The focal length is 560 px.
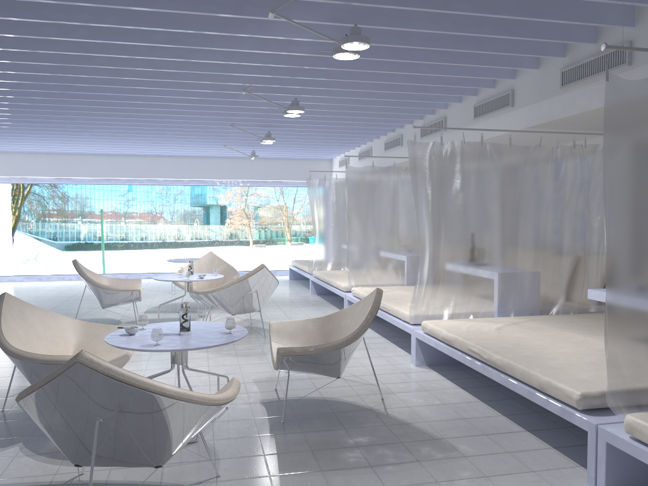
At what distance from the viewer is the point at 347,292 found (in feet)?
22.8

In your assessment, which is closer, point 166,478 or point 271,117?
point 166,478

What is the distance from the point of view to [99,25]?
3.59 meters

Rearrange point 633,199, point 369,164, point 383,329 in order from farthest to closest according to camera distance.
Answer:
point 369,164
point 383,329
point 633,199

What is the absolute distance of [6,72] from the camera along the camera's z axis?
15.6 ft

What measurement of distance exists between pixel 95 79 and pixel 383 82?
8.73 feet

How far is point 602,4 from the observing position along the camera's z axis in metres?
3.56

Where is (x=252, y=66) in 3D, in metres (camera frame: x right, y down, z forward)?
(-0.62, -1.52, 4.82)

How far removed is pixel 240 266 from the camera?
13286 millimetres

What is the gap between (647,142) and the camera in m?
2.50

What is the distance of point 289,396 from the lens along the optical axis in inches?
152

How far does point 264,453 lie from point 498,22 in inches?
122

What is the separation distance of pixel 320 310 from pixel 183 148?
4.48 metres

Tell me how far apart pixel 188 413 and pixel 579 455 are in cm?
203

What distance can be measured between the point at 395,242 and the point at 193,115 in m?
2.89

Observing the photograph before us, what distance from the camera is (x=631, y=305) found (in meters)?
2.54

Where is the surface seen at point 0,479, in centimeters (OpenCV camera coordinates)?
(-152, 111, 263)

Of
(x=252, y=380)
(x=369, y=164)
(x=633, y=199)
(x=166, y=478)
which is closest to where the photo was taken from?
(x=633, y=199)

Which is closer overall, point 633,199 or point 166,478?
point 633,199

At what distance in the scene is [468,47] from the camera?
412 cm

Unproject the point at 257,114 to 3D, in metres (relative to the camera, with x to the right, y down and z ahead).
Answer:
(-0.82, -1.58, 6.93)

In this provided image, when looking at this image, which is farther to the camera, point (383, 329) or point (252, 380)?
point (383, 329)

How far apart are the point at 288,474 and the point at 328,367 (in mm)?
839
